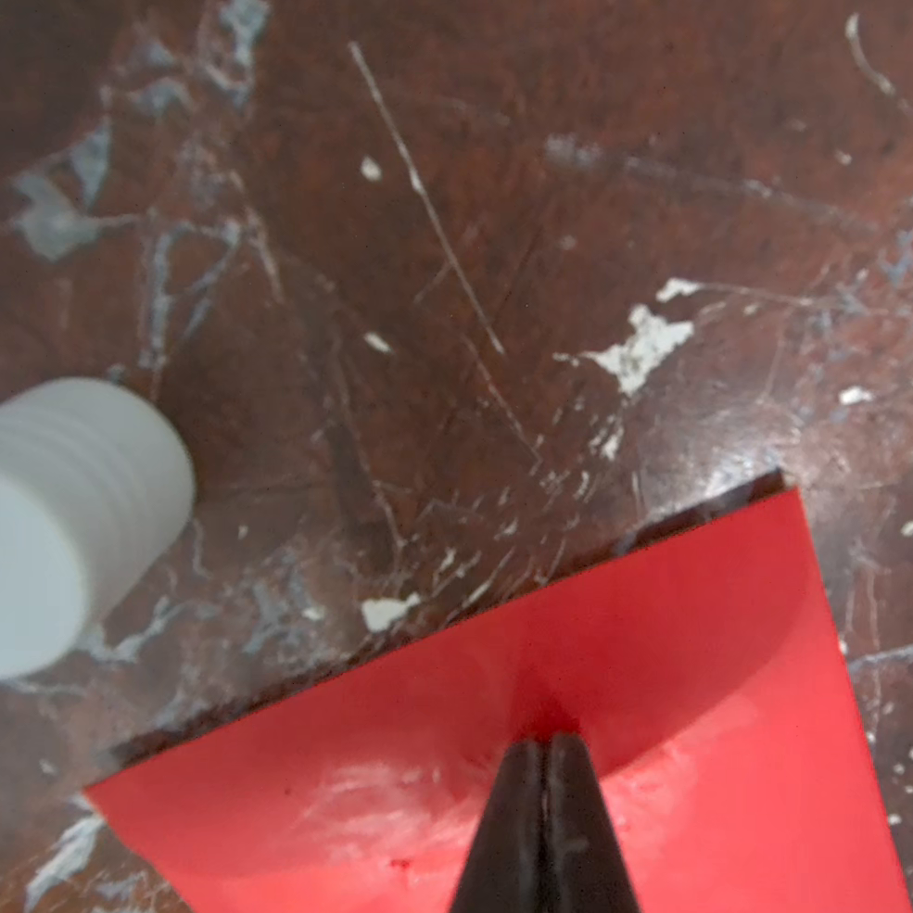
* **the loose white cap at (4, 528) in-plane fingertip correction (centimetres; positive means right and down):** (-5, -5)
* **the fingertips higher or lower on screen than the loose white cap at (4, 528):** lower
